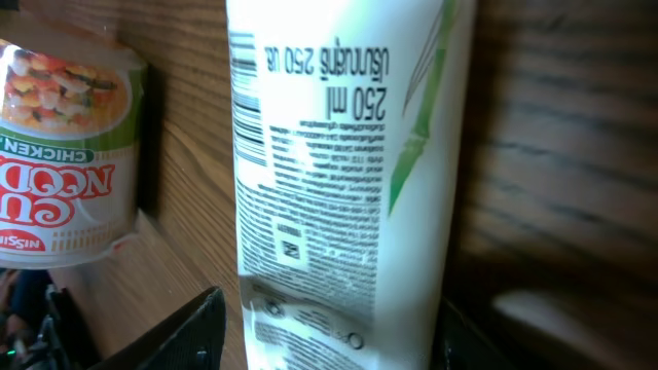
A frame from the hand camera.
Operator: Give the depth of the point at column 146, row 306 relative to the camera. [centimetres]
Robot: approximately 26.6 cm
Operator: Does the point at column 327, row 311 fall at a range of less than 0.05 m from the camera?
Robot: no
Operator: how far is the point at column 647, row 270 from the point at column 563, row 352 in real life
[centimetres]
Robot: approximately 2.7 cm
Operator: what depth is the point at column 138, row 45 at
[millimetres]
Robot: approximately 191 mm
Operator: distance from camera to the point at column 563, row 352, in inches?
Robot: approximately 3.1 in
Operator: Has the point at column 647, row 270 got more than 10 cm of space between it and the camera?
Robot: no
